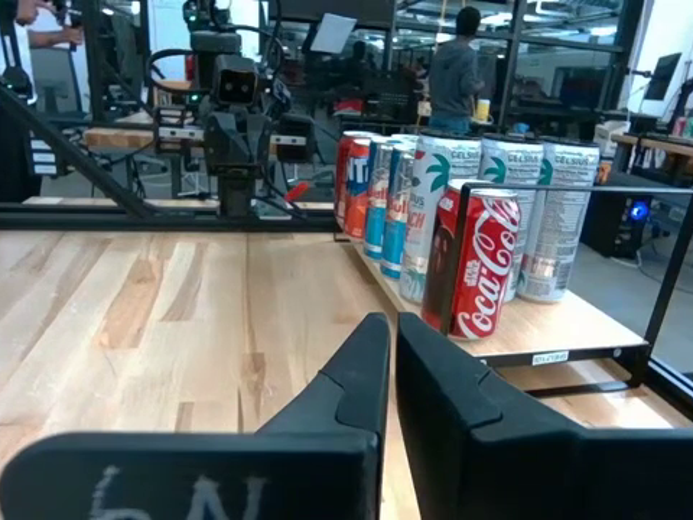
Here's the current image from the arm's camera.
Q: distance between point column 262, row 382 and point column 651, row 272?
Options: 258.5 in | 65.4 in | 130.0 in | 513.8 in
130.0 in

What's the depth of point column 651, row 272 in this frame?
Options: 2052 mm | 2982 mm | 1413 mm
2982 mm

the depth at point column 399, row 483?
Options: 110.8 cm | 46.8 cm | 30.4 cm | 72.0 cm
30.4 cm

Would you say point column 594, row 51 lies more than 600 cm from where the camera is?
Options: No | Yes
No

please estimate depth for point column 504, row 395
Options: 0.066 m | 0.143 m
0.066 m

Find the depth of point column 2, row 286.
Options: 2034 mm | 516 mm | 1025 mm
516 mm

